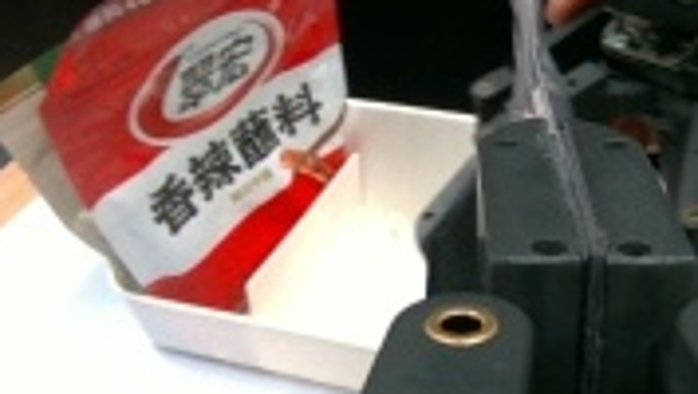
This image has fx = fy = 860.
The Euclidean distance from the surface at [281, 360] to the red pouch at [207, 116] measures 13cm.
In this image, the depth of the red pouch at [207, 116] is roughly 44cm.
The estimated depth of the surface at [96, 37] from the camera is 37cm.
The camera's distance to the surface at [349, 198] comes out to 52cm.
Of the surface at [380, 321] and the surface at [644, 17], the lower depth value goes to the surface at [644, 17].
